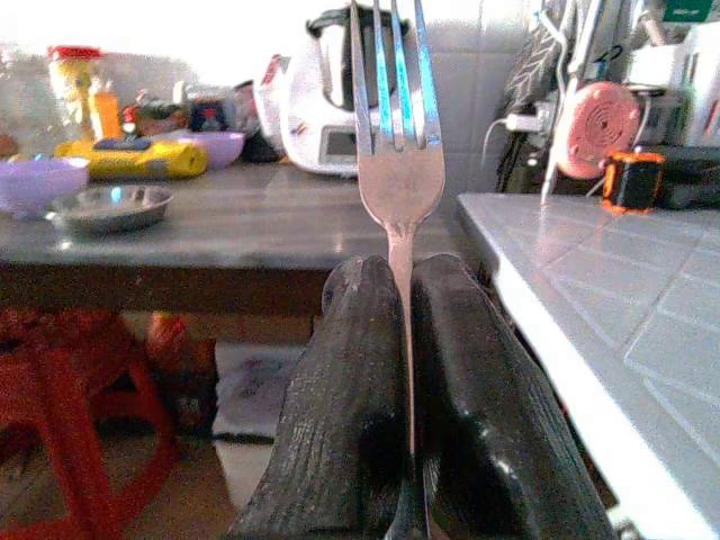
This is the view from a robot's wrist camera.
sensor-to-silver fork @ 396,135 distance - 121 mm
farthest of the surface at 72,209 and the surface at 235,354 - the surface at 235,354
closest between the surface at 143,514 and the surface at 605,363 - the surface at 605,363
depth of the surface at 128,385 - 1063 mm
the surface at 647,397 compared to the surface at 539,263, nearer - the surface at 647,397
